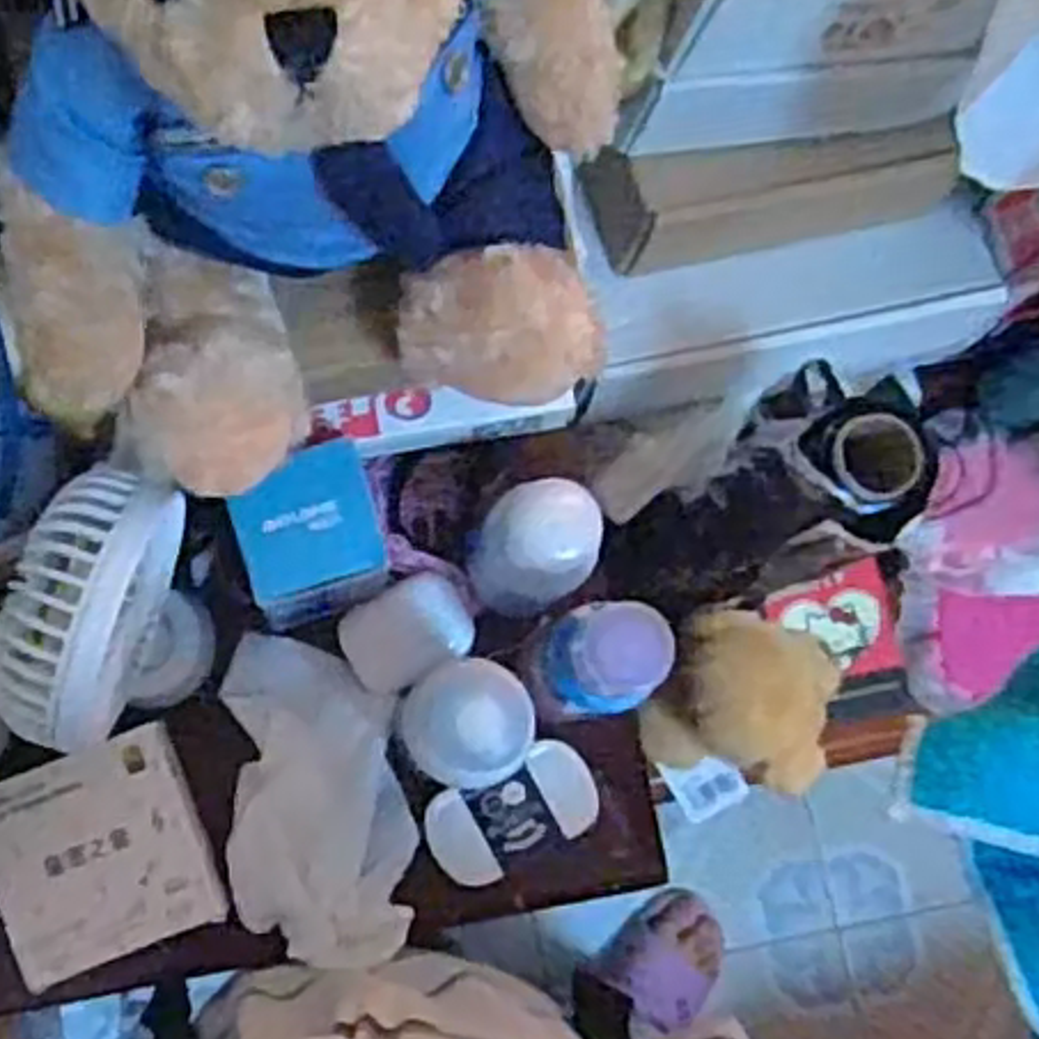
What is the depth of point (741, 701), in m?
0.647
